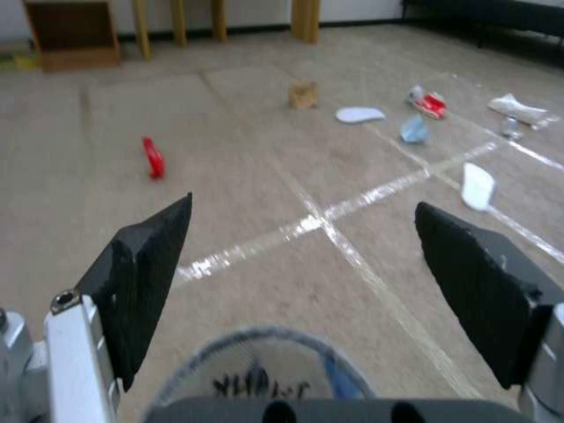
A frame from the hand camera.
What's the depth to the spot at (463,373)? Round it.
23 in.

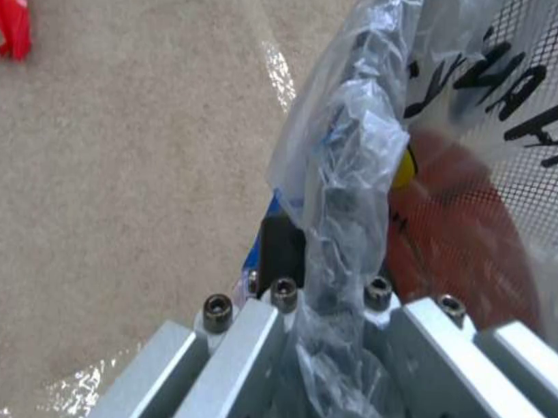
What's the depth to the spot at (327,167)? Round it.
4 in.

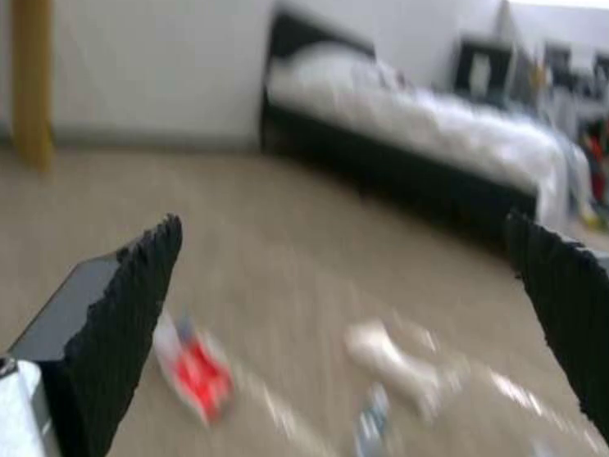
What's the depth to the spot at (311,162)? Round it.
128 in.

